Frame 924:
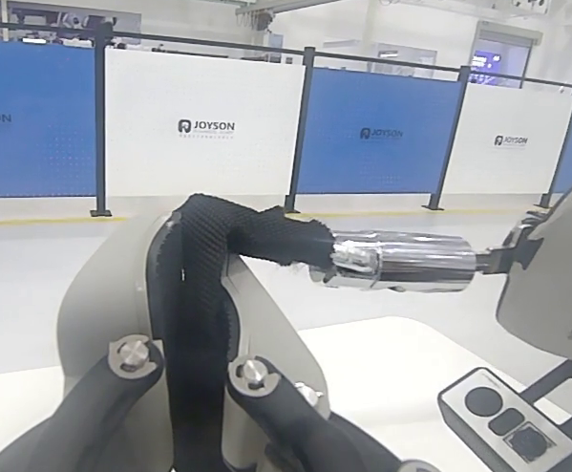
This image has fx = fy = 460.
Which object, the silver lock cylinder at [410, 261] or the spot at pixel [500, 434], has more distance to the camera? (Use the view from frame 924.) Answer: The spot at pixel [500, 434].
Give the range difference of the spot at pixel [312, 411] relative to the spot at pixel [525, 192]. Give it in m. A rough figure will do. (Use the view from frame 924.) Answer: Approx. -4.3 metres.
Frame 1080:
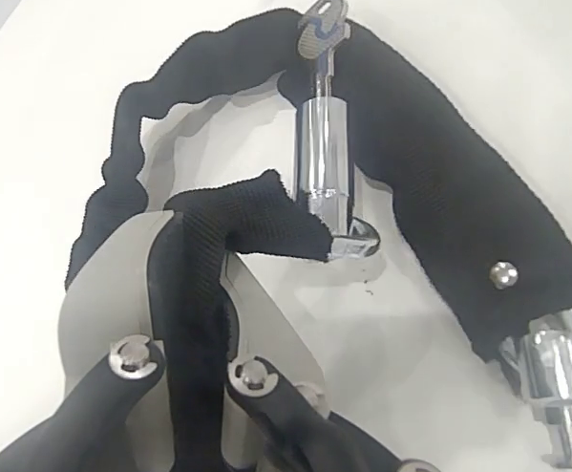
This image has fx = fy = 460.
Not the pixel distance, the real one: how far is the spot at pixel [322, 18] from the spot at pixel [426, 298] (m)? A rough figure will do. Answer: Approx. 0.1 metres.
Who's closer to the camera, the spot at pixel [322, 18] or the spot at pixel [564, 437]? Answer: The spot at pixel [564, 437].
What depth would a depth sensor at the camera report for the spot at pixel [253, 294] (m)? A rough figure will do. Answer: Approx. 0.1 metres.
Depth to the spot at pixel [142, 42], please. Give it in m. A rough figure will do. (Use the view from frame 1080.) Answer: Approx. 0.2 metres.
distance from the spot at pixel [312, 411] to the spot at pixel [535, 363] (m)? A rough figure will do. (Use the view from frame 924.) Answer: Approx. 2.3 metres.
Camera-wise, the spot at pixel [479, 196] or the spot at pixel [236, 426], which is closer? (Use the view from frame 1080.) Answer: The spot at pixel [236, 426].
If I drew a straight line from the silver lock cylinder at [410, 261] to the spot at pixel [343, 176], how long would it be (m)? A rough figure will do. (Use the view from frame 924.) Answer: Approx. 3.6 metres.
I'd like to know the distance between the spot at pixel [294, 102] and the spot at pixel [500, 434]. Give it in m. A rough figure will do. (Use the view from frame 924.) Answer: Approx. 3.3 metres.
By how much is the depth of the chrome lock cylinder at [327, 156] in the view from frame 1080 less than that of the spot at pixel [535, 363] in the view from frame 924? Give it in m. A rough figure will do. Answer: 1.9 metres.
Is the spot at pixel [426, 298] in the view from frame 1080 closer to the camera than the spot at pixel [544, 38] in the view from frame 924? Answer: Yes.
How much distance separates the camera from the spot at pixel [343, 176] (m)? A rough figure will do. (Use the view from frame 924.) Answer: Approx. 3.7 metres.
